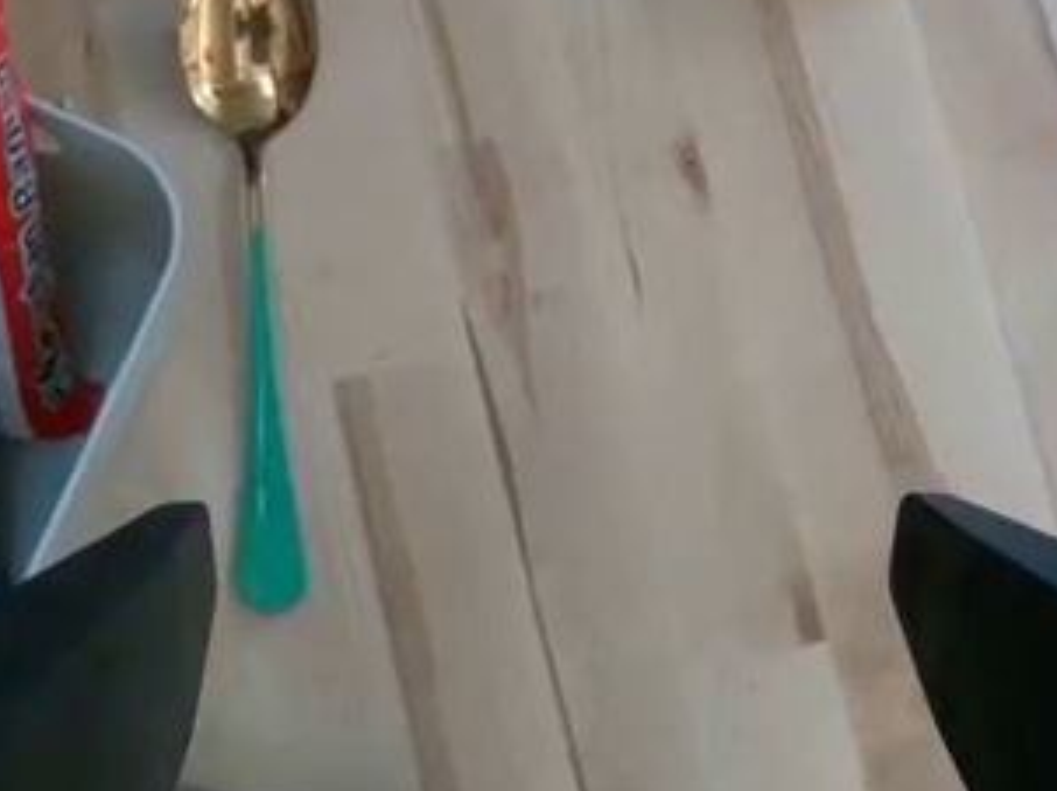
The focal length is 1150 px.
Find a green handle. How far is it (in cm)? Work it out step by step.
Location: (274, 561)
Edge pixels: (273, 271), (273, 610)
Apparent size = 610 − 271 = 339 px
Physical size ≈ 9.9 cm
Distance = focal length × physical size / apparent size = 1150 × 9.9 / 339 = 33.6 cm
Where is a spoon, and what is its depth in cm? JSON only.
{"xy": [250, 5], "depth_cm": 32.4}
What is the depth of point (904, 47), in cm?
38.7
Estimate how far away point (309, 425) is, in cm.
33.6
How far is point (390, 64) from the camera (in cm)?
35.5
